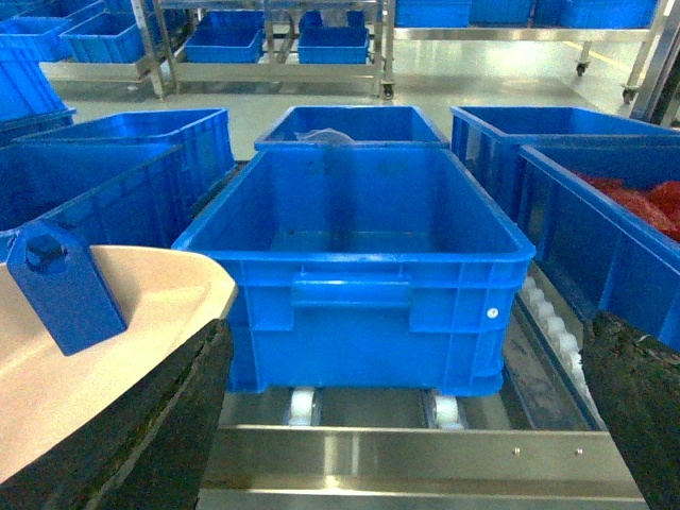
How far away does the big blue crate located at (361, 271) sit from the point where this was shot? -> about 36.6 centimeters
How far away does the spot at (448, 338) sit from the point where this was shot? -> about 40.3 centimeters
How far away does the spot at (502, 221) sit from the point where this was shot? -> about 42.5 centimeters
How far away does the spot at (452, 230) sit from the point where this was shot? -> about 64.7 centimeters
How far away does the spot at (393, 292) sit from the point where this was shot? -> about 35.9 centimeters
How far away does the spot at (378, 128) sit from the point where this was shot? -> about 113.5 centimeters
